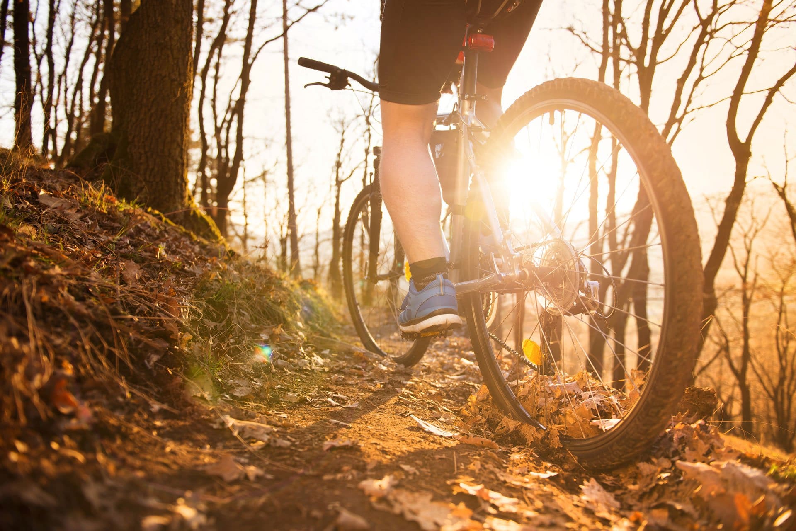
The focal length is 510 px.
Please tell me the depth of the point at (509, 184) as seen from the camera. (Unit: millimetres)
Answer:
1181 mm
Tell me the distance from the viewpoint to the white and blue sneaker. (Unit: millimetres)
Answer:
1023 mm
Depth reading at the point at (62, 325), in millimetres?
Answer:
739 mm
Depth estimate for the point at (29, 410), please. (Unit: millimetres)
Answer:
608 mm
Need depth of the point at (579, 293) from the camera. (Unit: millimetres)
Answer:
968 mm
